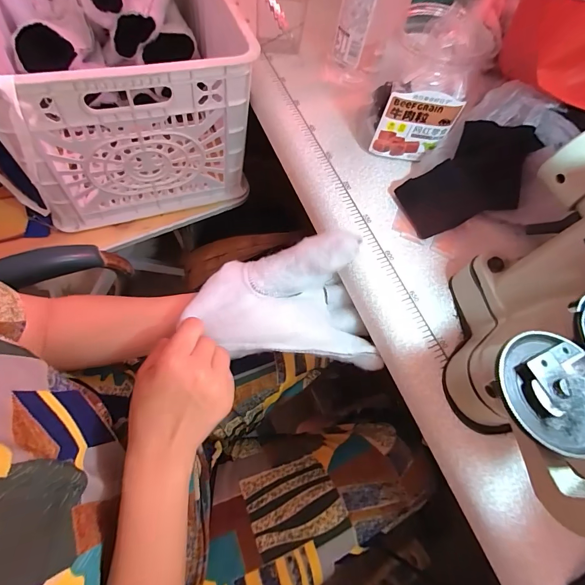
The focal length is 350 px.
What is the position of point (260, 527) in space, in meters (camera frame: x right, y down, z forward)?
(-0.037, 0.256, 0.405)

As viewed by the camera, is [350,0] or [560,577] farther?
[350,0]

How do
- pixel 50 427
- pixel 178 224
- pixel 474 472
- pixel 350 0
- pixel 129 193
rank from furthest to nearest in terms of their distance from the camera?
pixel 178 224 > pixel 129 193 > pixel 350 0 > pixel 474 472 > pixel 50 427

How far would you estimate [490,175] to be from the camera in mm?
368

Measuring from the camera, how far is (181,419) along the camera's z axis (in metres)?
0.28

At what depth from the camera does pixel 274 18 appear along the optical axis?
1.504 feet

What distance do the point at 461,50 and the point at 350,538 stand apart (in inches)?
20.62

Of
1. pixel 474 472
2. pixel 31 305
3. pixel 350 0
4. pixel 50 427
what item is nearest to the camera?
pixel 50 427

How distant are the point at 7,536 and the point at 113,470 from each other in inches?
3.84

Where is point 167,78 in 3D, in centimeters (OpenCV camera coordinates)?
(-15.0, -25.7, 38.5)

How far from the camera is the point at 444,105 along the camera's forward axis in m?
0.35

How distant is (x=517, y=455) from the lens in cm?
30.8

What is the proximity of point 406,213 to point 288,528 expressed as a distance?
1.243 ft

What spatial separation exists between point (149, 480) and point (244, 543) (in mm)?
178

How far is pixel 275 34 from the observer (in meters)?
0.48

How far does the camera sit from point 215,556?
38.4 cm

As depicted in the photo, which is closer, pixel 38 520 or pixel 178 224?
pixel 38 520

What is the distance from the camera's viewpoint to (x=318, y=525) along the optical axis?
0.41 m

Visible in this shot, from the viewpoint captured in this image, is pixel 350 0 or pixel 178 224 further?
pixel 178 224

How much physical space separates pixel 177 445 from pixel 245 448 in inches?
8.83

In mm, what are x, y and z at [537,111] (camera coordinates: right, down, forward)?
(269, -202, 373)

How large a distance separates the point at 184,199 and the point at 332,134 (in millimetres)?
301

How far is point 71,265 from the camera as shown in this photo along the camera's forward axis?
1.325ft
